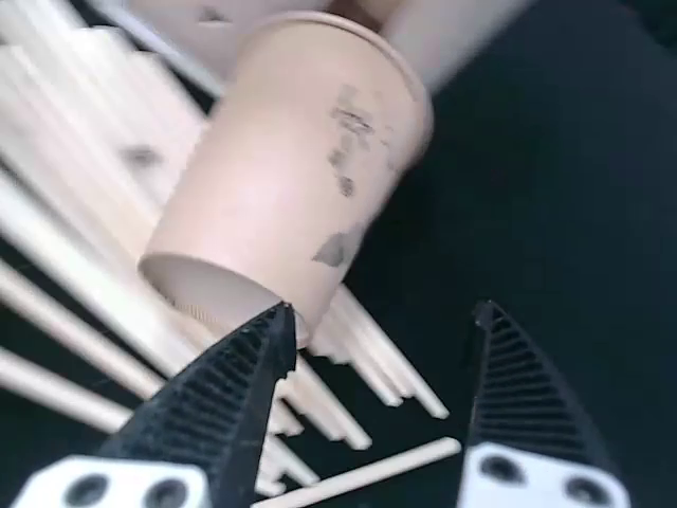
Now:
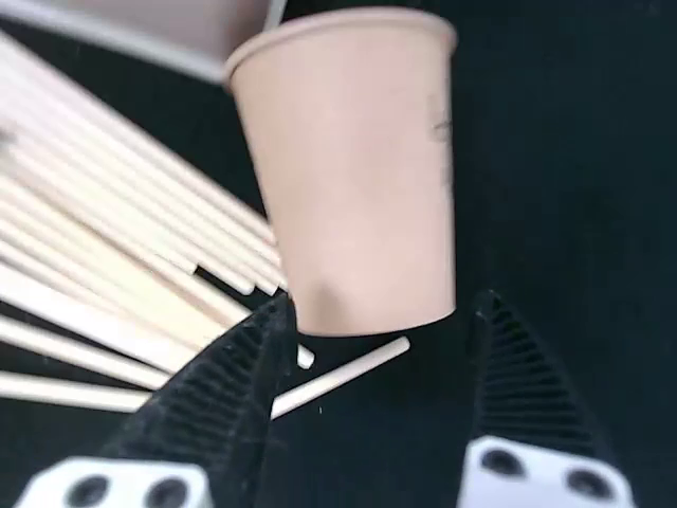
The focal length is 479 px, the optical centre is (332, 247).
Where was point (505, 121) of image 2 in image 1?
[537, 257]
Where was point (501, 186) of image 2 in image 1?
[536, 311]
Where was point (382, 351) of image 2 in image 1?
[430, 447]
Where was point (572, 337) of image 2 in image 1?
hidden
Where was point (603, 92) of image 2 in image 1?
[610, 253]
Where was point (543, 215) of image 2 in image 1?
[569, 344]
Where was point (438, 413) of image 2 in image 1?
out of view
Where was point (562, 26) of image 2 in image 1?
[578, 197]
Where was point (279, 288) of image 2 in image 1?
[344, 359]
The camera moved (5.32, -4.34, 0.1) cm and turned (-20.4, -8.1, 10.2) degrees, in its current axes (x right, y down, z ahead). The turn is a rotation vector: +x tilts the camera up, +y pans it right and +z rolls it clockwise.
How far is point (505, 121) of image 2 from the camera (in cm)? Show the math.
Same point in image 1: (537, 257)
Lens distortion: small
Corrected for the turn = (537, 257) rotated by (20.4, 8.1, -10.2) degrees = (625, 24)
Disparity in x = 625 − 505 = 120 px
Pixels from centre = 625 − 332 = 293 px
Depth = (focal length × move right − pixels from centre × move ahead) / disparity = (479 × 5.32 − 293 × 0.1) / 120 = (2548.28 − 29.3) / 120 = 2518.98 / 120 = 21.0 cm
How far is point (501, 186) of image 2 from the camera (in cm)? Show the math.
Same point in image 1: (536, 311)
Lens distortion: small
Corrected for the turn = (536, 311) rotated by (20.4, 8.1, -10.2) degrees = (623, 89)
Disparity in x = 623 − 501 = 122 px
Pixels from centre = 623 − 332 = 291 px
Depth = (focal length × move right − pixels from centre × move ahead) / disparity = (479 × 5.32 − 291 × 0.1) / 122 = (2548.28 − 29.1) / 122 = 2519.18 / 122 = 20.6 cm
